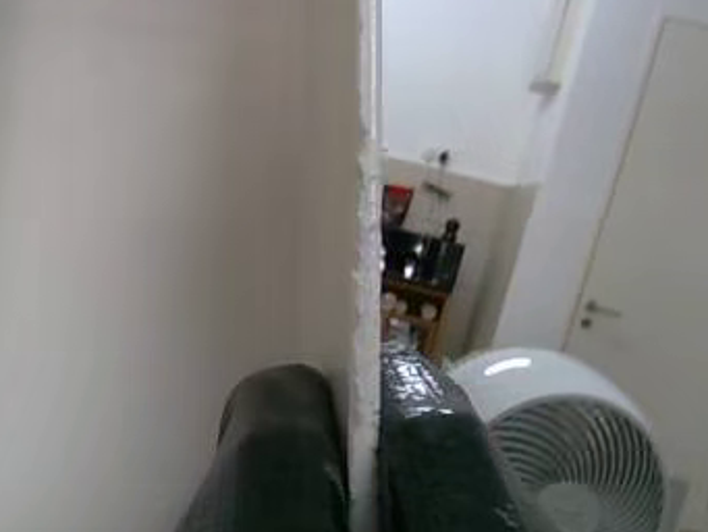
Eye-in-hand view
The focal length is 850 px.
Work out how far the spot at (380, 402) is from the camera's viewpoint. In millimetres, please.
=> Roughly 74 mm
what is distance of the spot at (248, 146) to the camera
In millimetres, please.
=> Roughly 156 mm
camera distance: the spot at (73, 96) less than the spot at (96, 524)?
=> No
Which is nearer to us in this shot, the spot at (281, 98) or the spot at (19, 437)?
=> The spot at (19, 437)
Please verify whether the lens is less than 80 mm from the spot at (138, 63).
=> No
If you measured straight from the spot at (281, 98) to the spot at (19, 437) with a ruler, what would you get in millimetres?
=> Roughly 77 mm
